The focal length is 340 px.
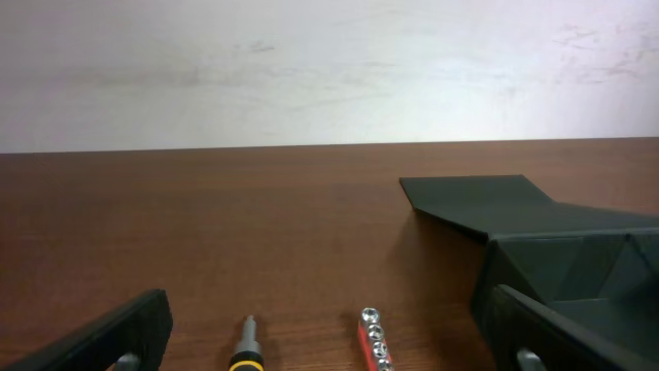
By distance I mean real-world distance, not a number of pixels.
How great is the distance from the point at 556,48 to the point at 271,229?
60.5 cm

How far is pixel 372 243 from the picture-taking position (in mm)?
400

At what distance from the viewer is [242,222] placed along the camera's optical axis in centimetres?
43.5

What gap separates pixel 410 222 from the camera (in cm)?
43.8

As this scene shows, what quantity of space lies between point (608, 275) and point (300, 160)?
1.454ft

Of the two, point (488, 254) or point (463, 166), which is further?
point (463, 166)

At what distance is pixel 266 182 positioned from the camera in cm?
52.3

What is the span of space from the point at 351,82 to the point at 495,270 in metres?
0.429

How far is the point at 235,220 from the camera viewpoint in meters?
0.437

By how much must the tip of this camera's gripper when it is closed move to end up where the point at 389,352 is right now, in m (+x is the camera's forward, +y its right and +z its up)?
(0.179, 0.050, -0.104)

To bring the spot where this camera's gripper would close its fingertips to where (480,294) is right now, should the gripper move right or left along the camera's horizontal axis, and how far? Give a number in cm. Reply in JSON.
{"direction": "right", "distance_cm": 13.4}

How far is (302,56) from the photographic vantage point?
0.576m

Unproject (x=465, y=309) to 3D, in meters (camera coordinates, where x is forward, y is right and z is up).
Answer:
(0.315, 0.129, -0.117)

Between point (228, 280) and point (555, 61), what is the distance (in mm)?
678

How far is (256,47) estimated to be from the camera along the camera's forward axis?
56.4 cm

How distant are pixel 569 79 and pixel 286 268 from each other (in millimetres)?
647

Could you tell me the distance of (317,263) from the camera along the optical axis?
36.8cm

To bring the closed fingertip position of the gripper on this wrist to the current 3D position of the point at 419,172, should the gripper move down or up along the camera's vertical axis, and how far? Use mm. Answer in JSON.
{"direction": "up", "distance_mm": 57}

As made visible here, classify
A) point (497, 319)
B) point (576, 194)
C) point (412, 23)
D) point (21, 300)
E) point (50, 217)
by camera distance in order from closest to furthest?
point (497, 319) < point (21, 300) < point (50, 217) < point (576, 194) < point (412, 23)

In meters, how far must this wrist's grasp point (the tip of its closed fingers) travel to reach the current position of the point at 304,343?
0.211

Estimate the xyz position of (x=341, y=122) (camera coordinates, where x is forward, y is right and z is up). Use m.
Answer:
(0.639, 0.021, 0.122)

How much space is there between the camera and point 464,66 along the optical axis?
0.608 meters

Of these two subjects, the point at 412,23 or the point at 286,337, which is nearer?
the point at 286,337

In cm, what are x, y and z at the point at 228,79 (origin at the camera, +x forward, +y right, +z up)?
(58.5, -17.9, 18.7)

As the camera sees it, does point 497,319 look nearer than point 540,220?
Yes

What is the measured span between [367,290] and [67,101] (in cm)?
60.7

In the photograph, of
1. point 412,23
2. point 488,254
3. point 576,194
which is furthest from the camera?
point 412,23
